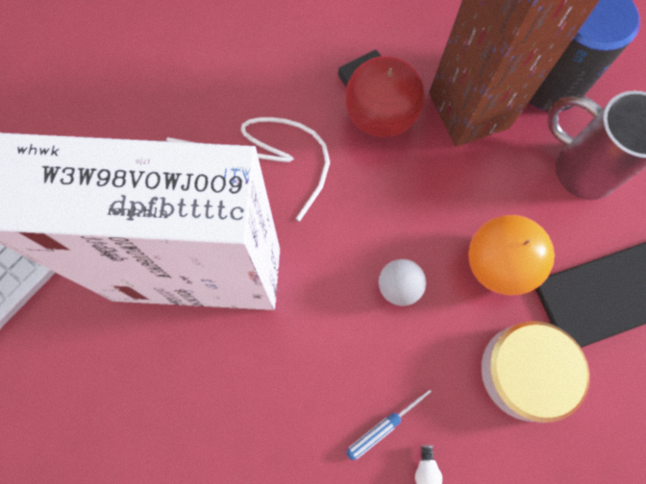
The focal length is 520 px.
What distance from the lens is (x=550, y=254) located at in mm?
452

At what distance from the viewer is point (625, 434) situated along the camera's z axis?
46.4cm

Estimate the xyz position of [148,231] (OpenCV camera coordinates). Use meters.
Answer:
(-0.097, -0.006, 0.290)

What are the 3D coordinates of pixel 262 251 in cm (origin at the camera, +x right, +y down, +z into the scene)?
(-4.3, 0.7, 37.5)

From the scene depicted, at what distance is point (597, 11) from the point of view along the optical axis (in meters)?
0.47

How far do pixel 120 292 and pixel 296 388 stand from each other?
0.18 m

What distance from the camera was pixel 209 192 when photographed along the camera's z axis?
0.30 m

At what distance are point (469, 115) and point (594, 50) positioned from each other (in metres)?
0.12

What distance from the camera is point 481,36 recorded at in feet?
1.40

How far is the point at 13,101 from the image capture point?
557 millimetres

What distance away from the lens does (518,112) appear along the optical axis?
0.52 metres

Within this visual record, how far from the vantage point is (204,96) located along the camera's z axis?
56.2cm

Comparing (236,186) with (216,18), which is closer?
(236,186)

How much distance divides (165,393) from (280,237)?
7.02 inches

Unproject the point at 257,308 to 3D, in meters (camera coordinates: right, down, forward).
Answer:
(-0.062, 0.063, 0.491)

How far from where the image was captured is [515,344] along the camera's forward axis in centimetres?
45.2

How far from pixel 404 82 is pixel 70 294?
37.4 cm

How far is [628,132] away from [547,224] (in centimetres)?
11.5

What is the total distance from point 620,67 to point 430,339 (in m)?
0.38
